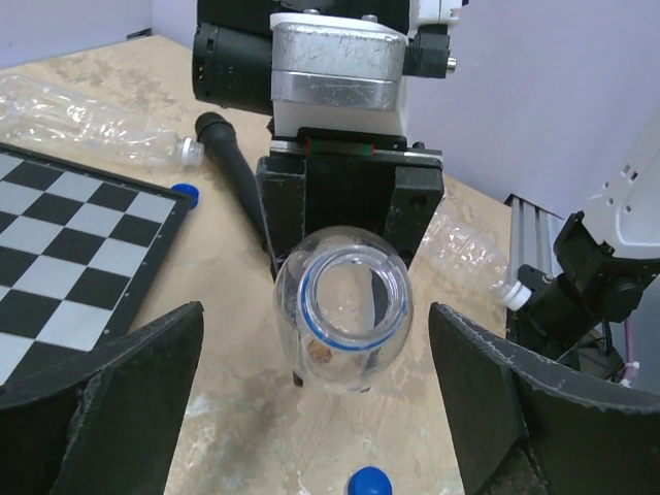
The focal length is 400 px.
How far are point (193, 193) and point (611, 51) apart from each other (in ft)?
1.885

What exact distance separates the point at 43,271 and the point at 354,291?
0.280 meters

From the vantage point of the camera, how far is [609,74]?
0.553 metres

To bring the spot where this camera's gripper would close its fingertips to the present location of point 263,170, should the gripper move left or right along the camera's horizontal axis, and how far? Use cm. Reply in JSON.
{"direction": "left", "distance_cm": 2.2}

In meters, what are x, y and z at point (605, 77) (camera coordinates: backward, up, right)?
(-0.557, 0.242, 0.377)

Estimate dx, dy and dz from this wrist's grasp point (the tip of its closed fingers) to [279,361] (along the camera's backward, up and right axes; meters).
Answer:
(-0.192, -0.069, -0.040)

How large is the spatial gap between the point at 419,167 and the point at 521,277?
408 millimetres

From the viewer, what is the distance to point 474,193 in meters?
0.673

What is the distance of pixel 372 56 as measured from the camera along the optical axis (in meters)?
0.124

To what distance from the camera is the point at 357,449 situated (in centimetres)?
30.8

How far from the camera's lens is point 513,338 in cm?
44.5

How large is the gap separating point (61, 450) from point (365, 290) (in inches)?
3.95

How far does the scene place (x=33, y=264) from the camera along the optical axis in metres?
0.308

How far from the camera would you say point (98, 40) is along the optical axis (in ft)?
2.149

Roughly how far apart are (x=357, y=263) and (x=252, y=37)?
0.339 ft

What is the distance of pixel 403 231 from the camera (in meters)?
0.188

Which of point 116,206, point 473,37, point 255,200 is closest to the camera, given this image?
point 116,206

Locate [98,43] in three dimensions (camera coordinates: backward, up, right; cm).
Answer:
(-65.7, 34.2, -39.4)

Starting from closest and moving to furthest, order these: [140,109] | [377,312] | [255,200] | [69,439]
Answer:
[69,439]
[377,312]
[255,200]
[140,109]

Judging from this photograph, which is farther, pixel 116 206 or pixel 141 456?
pixel 116 206

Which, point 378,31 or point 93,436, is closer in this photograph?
point 93,436

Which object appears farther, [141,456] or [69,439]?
[141,456]

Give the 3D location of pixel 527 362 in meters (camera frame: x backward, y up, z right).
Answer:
(-0.092, -0.026, 0.044)

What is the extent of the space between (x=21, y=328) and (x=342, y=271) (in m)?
0.254

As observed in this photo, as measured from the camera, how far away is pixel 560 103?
0.594 meters

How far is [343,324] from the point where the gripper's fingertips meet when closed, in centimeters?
1.2

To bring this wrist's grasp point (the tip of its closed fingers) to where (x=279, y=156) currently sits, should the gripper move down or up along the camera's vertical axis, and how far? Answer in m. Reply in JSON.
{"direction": "up", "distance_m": 0.065}
